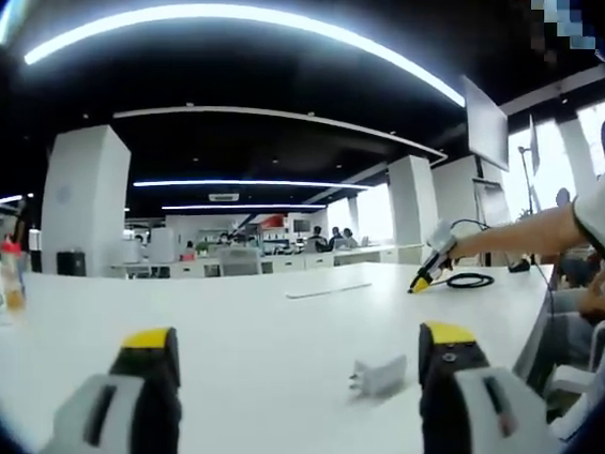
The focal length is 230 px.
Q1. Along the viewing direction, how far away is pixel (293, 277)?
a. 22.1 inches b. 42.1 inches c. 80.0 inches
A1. b. 42.1 inches

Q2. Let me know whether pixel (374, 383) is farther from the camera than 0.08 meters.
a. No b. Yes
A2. b. Yes

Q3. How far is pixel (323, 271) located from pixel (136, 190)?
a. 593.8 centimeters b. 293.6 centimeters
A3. a. 593.8 centimeters

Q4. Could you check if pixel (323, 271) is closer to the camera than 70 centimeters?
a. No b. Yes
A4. a. No

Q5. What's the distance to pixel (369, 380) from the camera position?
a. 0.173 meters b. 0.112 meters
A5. a. 0.173 meters

